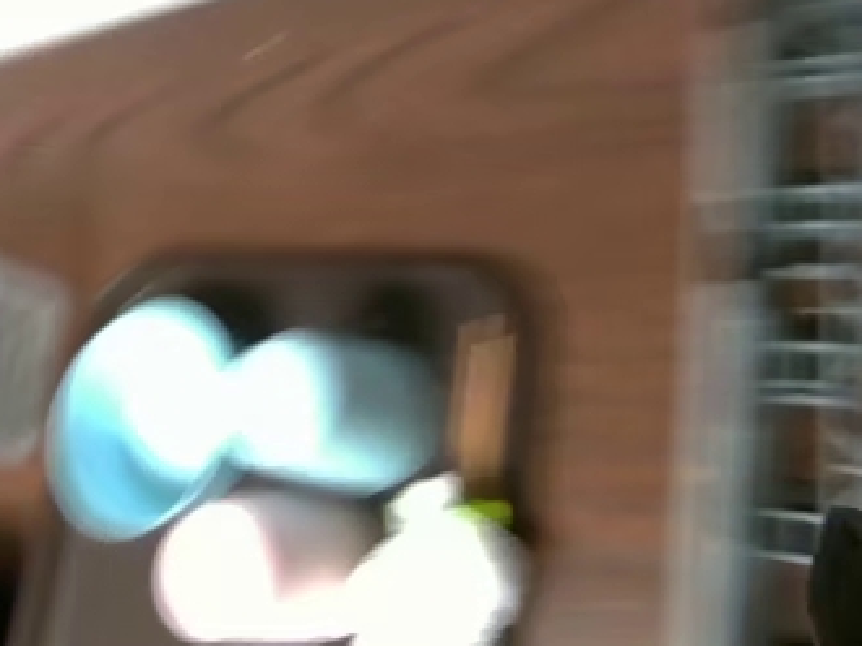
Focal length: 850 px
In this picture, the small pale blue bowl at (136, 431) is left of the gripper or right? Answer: Left
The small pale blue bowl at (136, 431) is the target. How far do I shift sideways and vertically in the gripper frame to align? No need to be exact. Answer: 14 cm to the left, then 21 cm down
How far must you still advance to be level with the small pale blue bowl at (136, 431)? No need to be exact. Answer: 33 cm
